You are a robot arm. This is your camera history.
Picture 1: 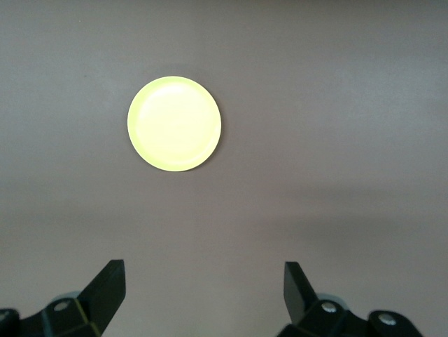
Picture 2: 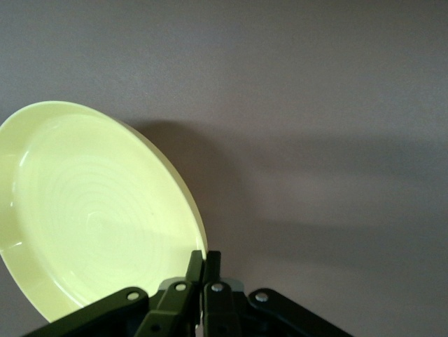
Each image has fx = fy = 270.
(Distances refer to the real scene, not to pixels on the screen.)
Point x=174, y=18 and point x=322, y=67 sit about 12.3 cm from each other.
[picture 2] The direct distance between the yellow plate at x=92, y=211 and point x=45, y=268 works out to 7.0 cm.
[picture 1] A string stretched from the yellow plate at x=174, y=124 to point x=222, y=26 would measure 20.9 cm.
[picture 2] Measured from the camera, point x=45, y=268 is 21.1 cm away.
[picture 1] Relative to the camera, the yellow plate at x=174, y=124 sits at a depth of 54.5 cm.
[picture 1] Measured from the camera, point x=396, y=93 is 53.6 cm away.
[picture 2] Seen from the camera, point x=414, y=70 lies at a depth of 20.0 cm.
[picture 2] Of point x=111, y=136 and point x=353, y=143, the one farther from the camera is point x=353, y=143.
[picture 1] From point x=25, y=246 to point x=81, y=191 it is 18.2 cm.
